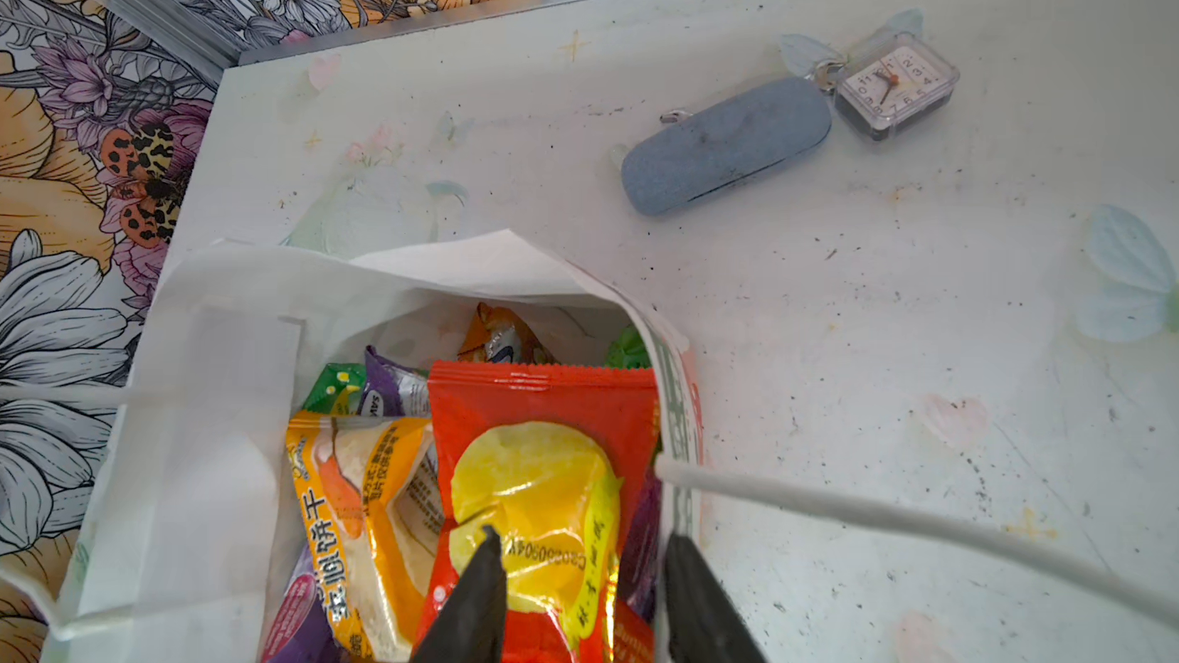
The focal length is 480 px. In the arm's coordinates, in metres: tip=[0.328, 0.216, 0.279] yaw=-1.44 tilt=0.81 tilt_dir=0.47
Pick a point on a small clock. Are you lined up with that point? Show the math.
Small clock: pixel (892, 87)
Where the gripper would land if lowered vertically: (634, 524)
Gap right in the picture ≈ 0.154 m
Gap up in the picture ≈ 0.250 m
Picture right, in the arm's axes = (cos(yaw), sin(yaw)) = (cos(-1.44), sin(-1.44)) = (0.130, -0.991)
Picture up, in the arm's axes = (-sin(yaw), cos(yaw)) = (0.991, 0.130)
Move = gap right * picture right + gap up * picture up = 0.154 * (0.130, -0.991) + 0.250 * (0.991, 0.130) = (0.268, -0.120) m
Goal = tip + move = (0.328, 0.216) + (0.268, -0.120) = (0.596, 0.096) m
Length of the move = sqrt(0.268^2 + (-0.120)^2) = 0.294 m
Lined up (within 0.02 m)? 0.294 >= 0.02, so no
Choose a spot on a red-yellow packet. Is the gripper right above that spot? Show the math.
Red-yellow packet: pixel (541, 474)
Where the gripper would land if lowered vertically: (634, 524)
Gap right in the picture ≈ -0.025 m
Gap up in the picture ≈ 0.013 m
Picture right, in the arm's axes = (cos(yaw), sin(yaw)) = (cos(-1.44), sin(-1.44)) = (0.130, -0.991)
Picture up, in the arm's axes = (-sin(yaw), cos(yaw)) = (0.991, 0.130)
Move = gap right * picture right + gap up * picture up = -0.025 * (0.130, -0.991) + 0.013 * (0.991, 0.130) = (0.010, 0.026) m
Goal = tip + move = (0.328, 0.216) + (0.010, 0.026) = (0.338, 0.242) m
Length of the move = sqrt(0.010^2 + 0.026^2) = 0.028 m
Lined up (within 0.02 m)? 0.028 >= 0.02, so no
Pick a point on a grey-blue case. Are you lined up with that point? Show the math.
Grey-blue case: pixel (726, 149)
Where the gripper would land if lowered vertically: (634, 524)
Gap right in the picture ≈ 0.038 m
Gap up in the picture ≈ 0.218 m
Picture right, in the arm's axes = (cos(yaw), sin(yaw)) = (cos(-1.44), sin(-1.44)) = (0.130, -0.991)
Picture up, in the arm's axes = (-sin(yaw), cos(yaw)) = (0.991, 0.130)
Move = gap right * picture right + gap up * picture up = 0.038 * (0.130, -0.991) + 0.218 * (0.991, 0.130) = (0.221, -0.009) m
Goal = tip + move = (0.328, 0.216) + (0.221, -0.009) = (0.549, 0.207) m
Length of the move = sqrt(0.221^2 + (-0.009)^2) = 0.221 m
Lined up (within 0.02 m)? 0.221 >= 0.02, so no
